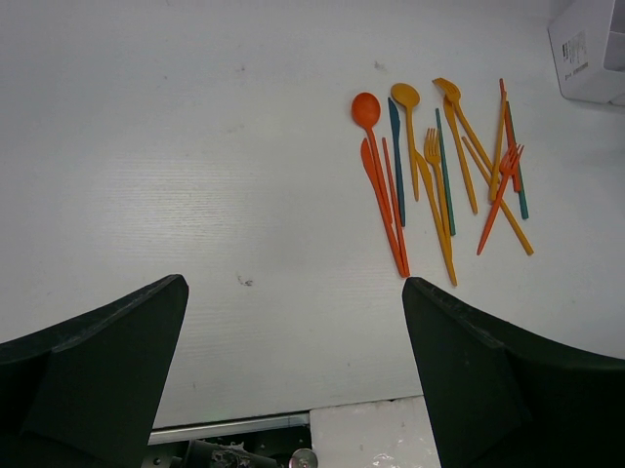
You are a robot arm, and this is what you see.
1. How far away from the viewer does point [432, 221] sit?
0.490 meters
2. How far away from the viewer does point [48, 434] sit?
0.072 meters
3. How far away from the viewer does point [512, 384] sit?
0.071 meters
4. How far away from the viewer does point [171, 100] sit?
0.450 meters
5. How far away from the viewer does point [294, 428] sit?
0.395 meters
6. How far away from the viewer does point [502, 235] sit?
0.510 meters
